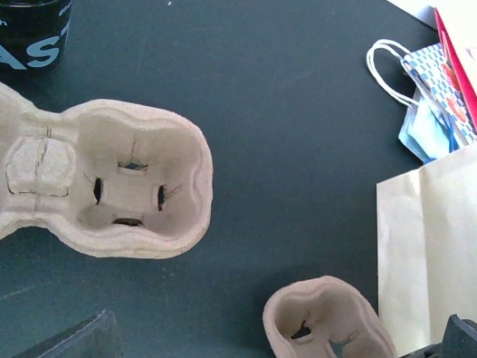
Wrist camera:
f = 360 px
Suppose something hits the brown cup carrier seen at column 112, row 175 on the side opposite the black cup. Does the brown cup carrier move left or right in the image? left
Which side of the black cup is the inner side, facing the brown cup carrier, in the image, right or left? right
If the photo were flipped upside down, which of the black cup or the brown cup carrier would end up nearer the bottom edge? the black cup
